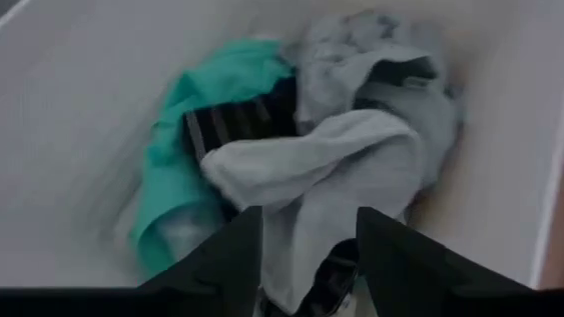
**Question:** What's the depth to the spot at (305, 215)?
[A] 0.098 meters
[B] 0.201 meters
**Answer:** [B] 0.201 meters

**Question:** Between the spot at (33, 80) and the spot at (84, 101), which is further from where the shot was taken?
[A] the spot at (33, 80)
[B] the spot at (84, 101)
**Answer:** [B] the spot at (84, 101)

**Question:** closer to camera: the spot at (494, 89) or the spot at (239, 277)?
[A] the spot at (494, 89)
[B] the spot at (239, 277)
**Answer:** [B] the spot at (239, 277)

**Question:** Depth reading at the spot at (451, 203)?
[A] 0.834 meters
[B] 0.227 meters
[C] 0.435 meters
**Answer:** [B] 0.227 meters

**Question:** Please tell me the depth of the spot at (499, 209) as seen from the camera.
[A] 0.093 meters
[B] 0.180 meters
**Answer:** [B] 0.180 meters

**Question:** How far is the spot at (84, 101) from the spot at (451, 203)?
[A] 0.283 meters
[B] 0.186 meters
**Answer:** [A] 0.283 meters

